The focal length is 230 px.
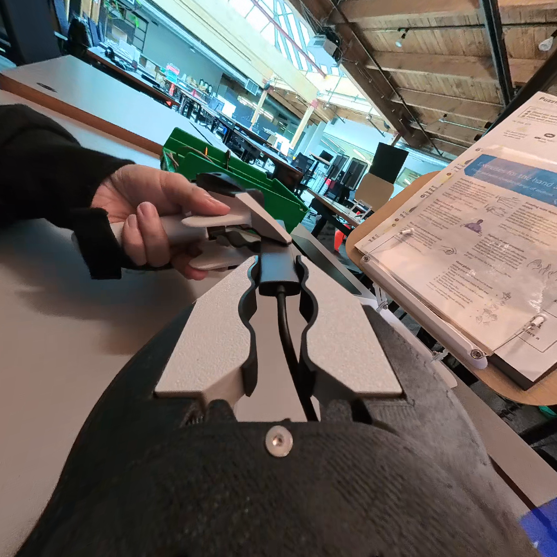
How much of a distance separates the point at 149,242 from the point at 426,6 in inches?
200.76

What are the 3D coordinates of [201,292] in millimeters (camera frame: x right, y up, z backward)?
(-92, -17, -281)

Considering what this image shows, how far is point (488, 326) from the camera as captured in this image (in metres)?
0.295

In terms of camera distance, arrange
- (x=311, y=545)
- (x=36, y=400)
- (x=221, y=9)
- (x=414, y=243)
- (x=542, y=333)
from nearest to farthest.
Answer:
(x=311, y=545)
(x=36, y=400)
(x=542, y=333)
(x=414, y=243)
(x=221, y=9)

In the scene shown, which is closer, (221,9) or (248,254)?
(248,254)

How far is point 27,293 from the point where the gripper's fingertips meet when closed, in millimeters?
196

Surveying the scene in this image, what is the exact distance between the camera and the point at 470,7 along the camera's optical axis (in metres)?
2.750

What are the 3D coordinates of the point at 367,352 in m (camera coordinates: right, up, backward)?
(0.028, -0.023, -0.074)

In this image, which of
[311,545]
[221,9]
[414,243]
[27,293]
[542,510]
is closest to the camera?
[311,545]

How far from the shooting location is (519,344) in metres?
0.278

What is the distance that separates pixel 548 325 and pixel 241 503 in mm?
402

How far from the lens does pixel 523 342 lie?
277 millimetres

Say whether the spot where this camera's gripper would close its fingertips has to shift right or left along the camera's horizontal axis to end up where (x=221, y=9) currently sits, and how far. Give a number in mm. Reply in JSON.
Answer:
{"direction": "left", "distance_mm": 1196}

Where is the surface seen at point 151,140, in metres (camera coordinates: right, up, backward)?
(-0.341, 0.372, -0.628)

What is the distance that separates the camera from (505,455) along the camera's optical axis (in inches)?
13.08

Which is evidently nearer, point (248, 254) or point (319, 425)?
point (319, 425)

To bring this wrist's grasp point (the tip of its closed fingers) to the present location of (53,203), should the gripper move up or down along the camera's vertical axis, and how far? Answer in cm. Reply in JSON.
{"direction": "up", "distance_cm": 4.7}

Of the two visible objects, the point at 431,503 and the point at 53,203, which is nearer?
the point at 431,503

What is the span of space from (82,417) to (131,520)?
0.141 m

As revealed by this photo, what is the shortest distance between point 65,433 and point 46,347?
2.40 inches

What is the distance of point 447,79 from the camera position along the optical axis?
4525mm

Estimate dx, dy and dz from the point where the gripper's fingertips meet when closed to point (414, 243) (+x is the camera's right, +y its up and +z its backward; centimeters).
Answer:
(22.4, 4.4, -23.2)

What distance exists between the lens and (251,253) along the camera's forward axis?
19.0 centimetres

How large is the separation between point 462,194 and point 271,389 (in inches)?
16.91

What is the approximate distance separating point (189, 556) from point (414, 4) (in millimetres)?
5361

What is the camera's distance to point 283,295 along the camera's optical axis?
0.117 m

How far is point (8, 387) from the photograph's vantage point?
13.3 centimetres
